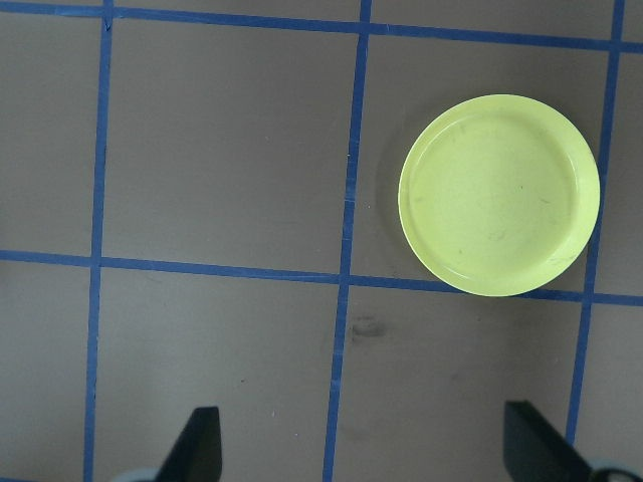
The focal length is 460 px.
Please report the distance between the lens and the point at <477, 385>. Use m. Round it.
0.46
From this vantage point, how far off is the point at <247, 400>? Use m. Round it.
0.47
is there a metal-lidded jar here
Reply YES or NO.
NO.
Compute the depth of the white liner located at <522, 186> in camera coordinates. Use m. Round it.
Not in this picture.
